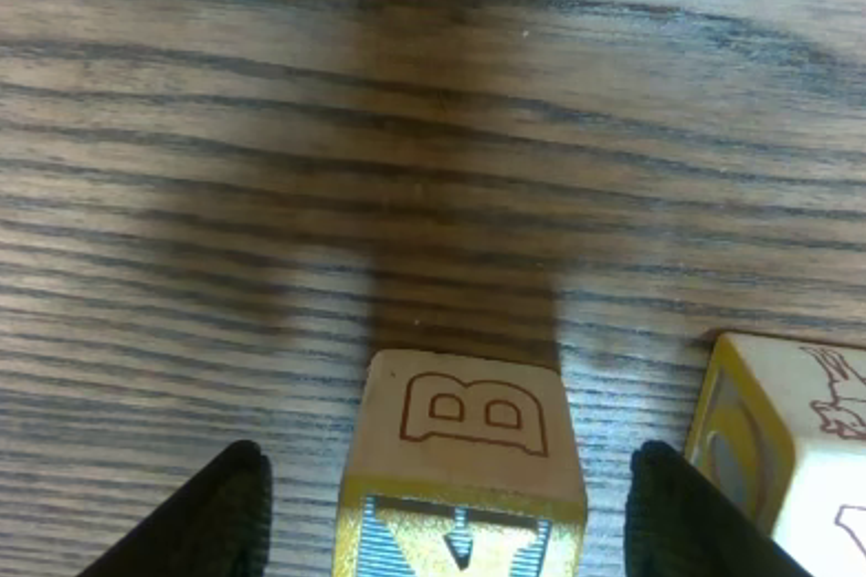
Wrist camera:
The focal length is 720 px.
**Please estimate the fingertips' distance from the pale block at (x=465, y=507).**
0.011 m

